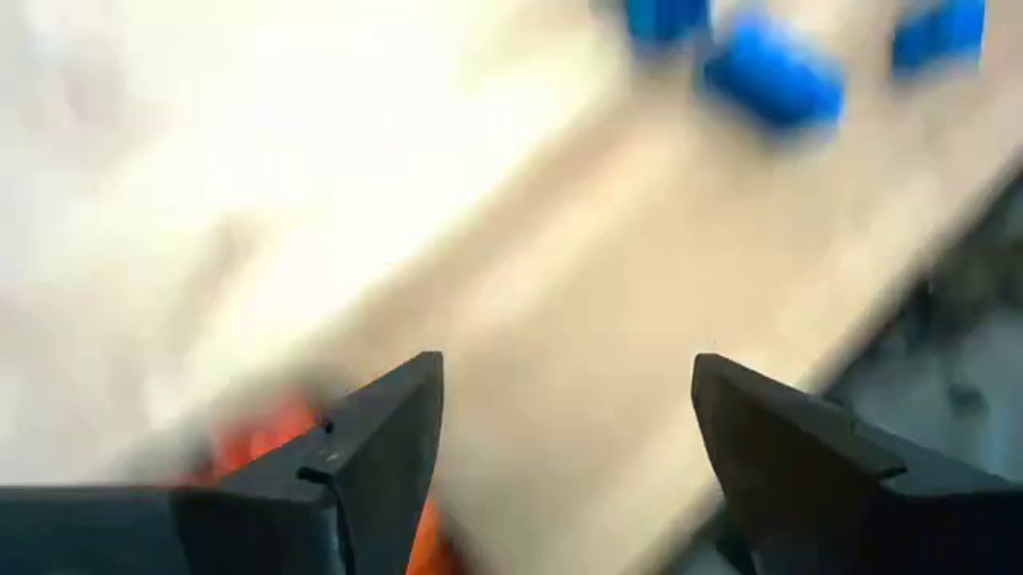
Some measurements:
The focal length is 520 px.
Question: What's the camera depth reading for the blue block at pixel (764, 71)?
Answer: Somewhere near 230 mm.

Question: Can you estimate how long the blue block at pixel (764, 71) is?
Answer: About 63 mm, I think.

